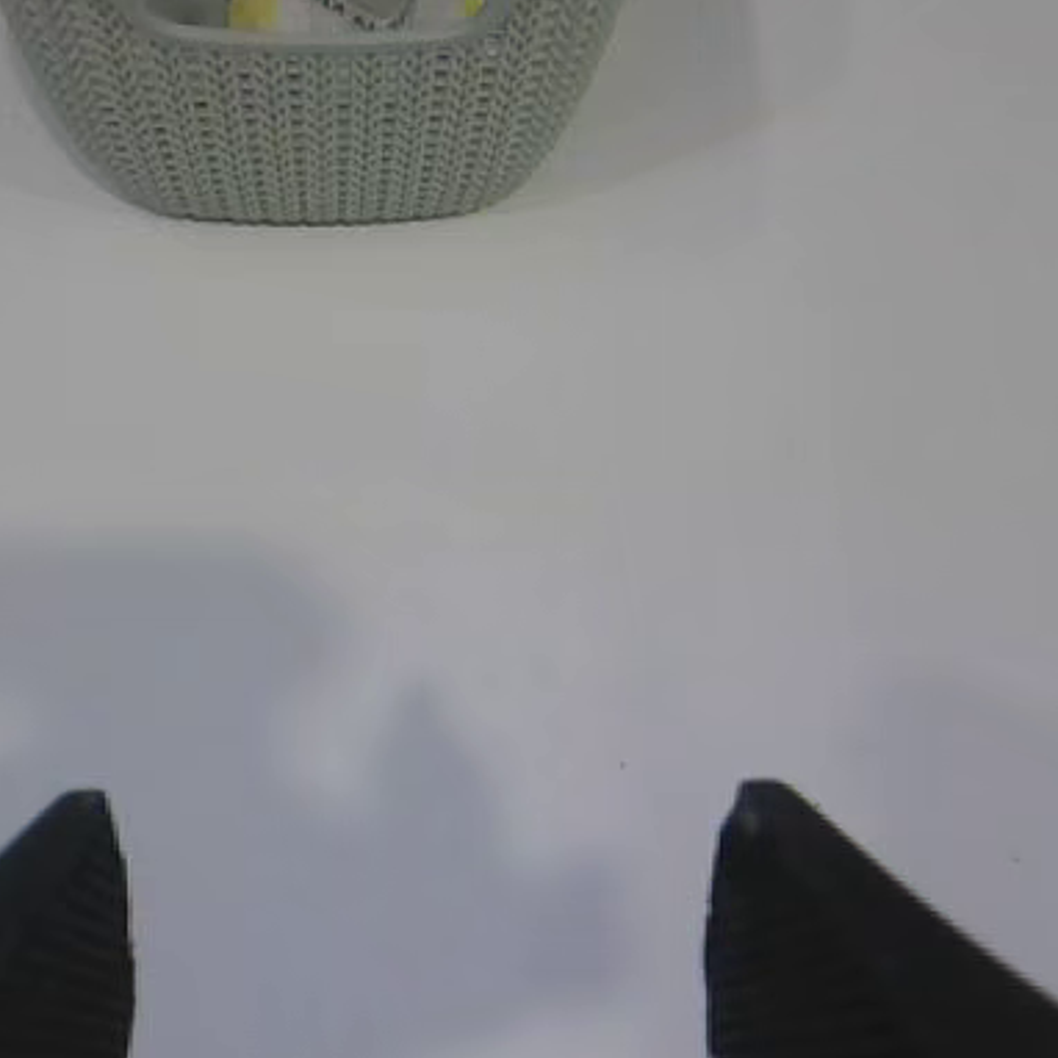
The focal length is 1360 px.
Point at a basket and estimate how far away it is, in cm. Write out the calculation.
Location: (203, 120)
Edges: (34, 76), (591, 76)
Apparent size = 591 - 34 = 557 px
Physical size ≈ 12.9 cm
Depth = focal length × physical size / apparent size = 1360 × 12.9 / 557 = 31.5 cm
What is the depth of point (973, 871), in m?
0.291
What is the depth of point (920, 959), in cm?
8.7
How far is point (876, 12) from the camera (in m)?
0.403
